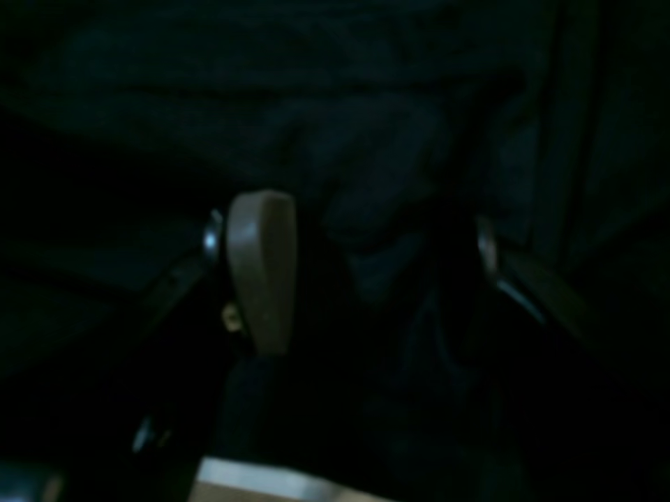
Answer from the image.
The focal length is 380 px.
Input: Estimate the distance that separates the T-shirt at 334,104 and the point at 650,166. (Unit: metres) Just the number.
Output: 0.094
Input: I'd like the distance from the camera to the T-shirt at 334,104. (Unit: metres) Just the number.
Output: 0.111
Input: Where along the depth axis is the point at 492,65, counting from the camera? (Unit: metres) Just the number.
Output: 0.105
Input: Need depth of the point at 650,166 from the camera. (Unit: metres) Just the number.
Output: 0.104
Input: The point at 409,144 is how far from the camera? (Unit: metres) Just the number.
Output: 0.108
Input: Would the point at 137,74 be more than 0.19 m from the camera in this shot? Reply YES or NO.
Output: NO
